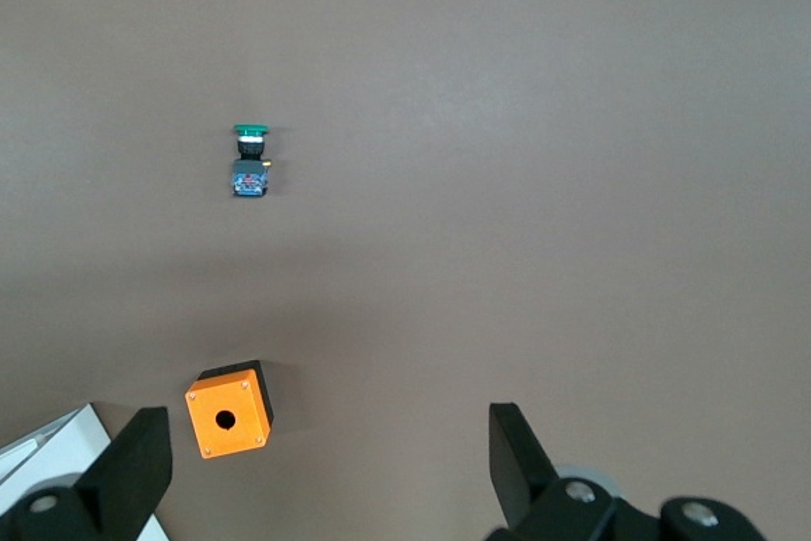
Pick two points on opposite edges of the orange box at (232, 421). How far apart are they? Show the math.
Actual span ≈ 9.7 cm
Edges: (221, 367), (239, 452)
Apparent span = √((239 − 221)² + (452 − 367)²) = 87 px
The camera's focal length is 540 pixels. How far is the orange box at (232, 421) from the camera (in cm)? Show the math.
Distance from the camera = focal length × actual span ÷ apparent span = 540 × 9.7 ÷ 87 = 60.2 cm
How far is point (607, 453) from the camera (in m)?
0.66
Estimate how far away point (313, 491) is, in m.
0.67
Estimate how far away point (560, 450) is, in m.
0.66
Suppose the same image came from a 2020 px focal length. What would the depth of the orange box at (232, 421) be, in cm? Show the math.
Distance from the camera = focal length × actual span ÷ apparent span = 2020 × 9.7 ÷ 87 = 225.2 cm
